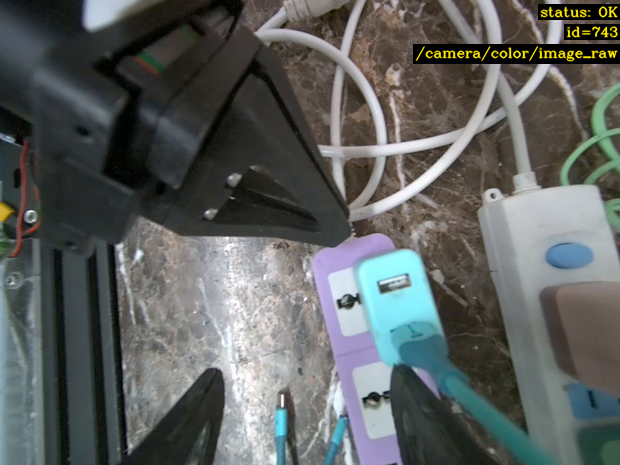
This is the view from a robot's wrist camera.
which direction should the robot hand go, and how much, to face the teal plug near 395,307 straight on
Right 1.4 inches, up 0.7 inches.
